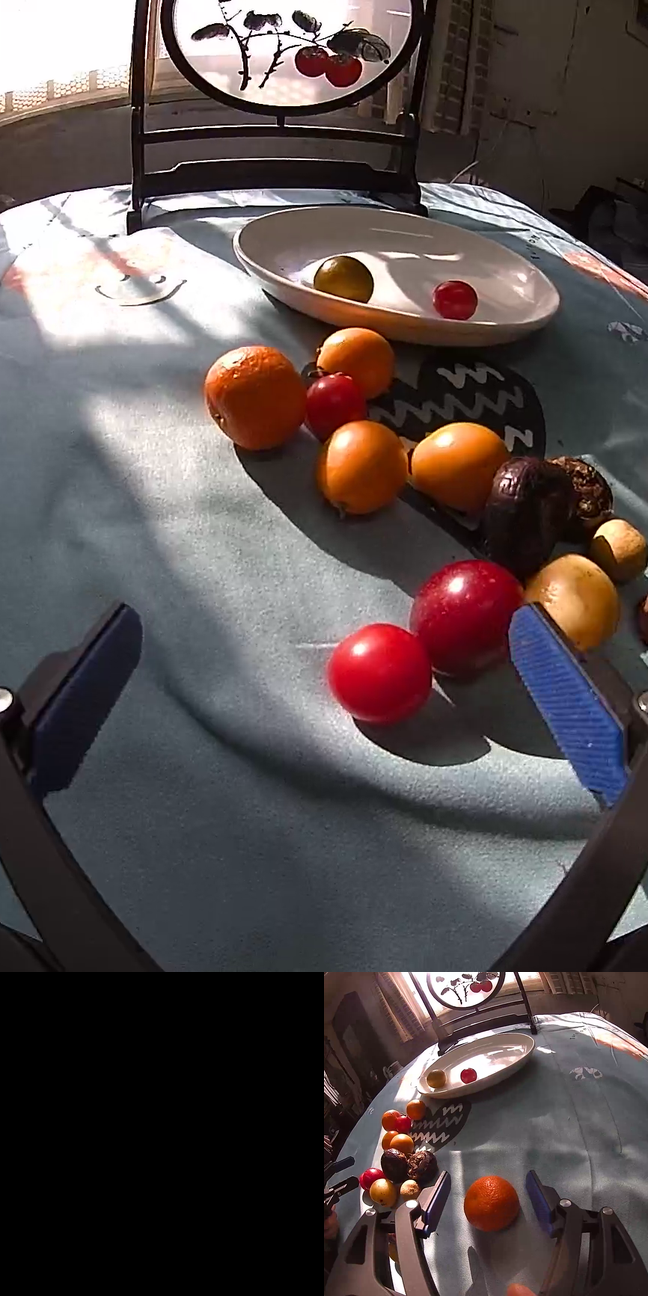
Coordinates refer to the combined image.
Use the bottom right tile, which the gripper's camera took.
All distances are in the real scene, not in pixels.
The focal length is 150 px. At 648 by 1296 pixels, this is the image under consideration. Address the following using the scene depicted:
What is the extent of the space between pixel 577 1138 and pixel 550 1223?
0.321 ft

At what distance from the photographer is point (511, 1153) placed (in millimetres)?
153

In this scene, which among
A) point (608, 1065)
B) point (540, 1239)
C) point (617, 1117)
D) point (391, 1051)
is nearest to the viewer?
point (540, 1239)

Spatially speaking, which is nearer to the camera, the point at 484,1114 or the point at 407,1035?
the point at 484,1114

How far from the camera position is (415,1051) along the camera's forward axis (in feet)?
4.054

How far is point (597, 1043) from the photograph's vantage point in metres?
0.215

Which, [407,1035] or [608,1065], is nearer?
[608,1065]

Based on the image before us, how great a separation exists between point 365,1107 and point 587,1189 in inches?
89.24

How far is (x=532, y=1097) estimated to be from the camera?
0.191 meters

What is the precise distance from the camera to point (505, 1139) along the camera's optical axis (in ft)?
0.544

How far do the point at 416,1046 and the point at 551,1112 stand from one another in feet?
4.953

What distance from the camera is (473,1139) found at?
0.185m

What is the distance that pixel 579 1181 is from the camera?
4.11 inches

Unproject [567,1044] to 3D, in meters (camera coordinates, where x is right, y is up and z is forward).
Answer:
(0.170, 0.188, 0.247)

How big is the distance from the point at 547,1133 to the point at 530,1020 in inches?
16.46

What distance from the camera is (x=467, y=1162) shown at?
0.168 m

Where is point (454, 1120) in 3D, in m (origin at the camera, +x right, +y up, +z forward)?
(-0.046, 0.020, 0.222)
